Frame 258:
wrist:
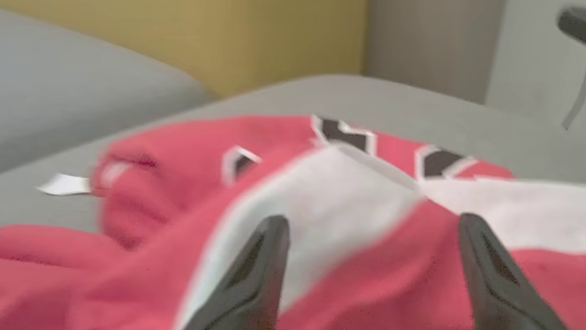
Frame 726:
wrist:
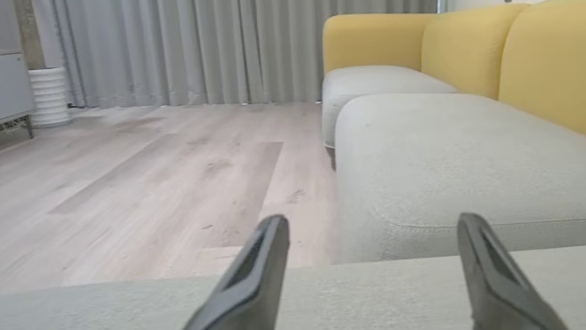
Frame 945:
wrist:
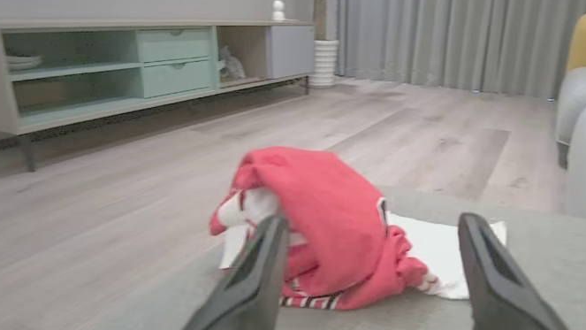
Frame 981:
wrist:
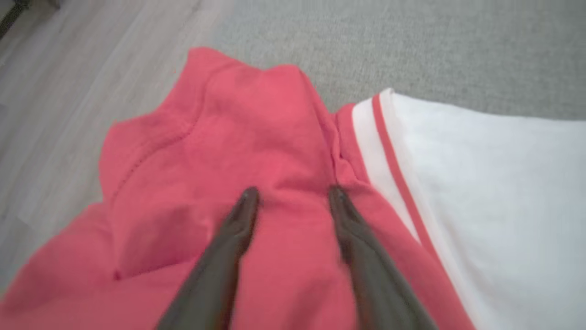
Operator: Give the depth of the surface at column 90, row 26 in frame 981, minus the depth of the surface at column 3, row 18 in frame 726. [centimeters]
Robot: -227.2 centimeters
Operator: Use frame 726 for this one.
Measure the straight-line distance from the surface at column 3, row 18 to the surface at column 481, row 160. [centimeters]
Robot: 335.1 centimeters
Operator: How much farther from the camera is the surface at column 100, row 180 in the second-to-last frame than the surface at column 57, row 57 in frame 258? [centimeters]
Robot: 96.9 centimeters
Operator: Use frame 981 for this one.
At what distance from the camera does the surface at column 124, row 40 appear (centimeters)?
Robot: 75.9 centimeters
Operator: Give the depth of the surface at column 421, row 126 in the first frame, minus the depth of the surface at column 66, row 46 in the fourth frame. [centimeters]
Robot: -37.6 centimeters
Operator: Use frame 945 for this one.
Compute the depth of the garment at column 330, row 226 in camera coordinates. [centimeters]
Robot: 29.2 centimeters
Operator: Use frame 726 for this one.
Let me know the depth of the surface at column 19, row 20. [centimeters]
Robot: 298.6 centimeters
